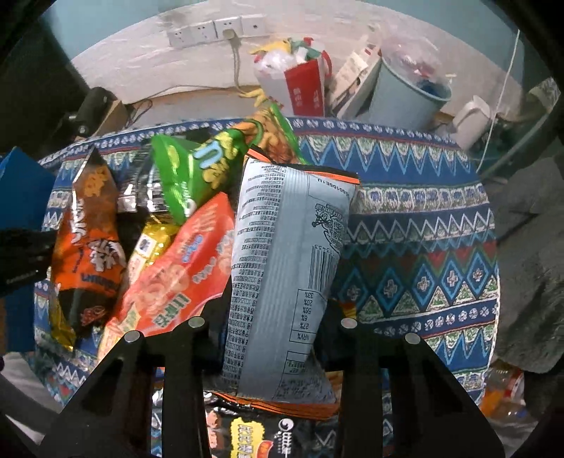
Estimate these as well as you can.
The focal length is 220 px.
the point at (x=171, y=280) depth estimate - 141 mm.
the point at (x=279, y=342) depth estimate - 71 mm.
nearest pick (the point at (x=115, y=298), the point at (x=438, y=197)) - The point at (x=115, y=298).
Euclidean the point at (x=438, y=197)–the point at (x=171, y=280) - 266 mm.
